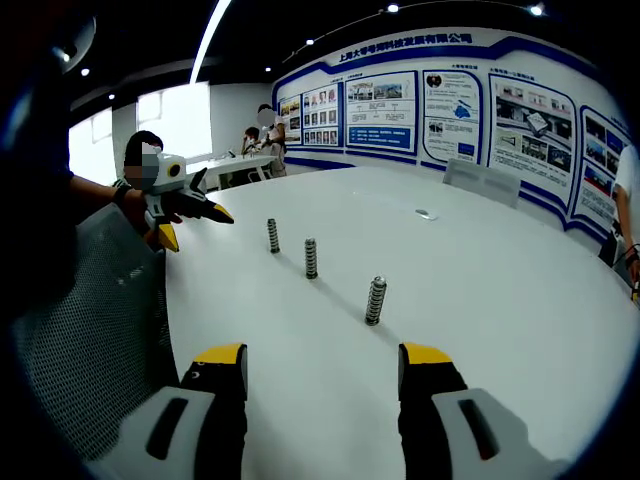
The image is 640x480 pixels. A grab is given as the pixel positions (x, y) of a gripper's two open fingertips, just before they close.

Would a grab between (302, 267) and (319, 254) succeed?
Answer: Yes

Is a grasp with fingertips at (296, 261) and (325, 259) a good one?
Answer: Yes

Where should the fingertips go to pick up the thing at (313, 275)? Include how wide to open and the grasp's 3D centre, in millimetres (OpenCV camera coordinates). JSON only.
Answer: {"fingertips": [[297, 254], [326, 266]], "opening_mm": 49, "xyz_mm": [-17, 18, 276]}

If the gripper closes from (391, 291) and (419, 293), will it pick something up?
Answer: No

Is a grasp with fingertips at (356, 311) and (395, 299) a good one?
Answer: Yes

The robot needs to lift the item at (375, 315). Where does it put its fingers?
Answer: [[349, 294], [402, 312]]

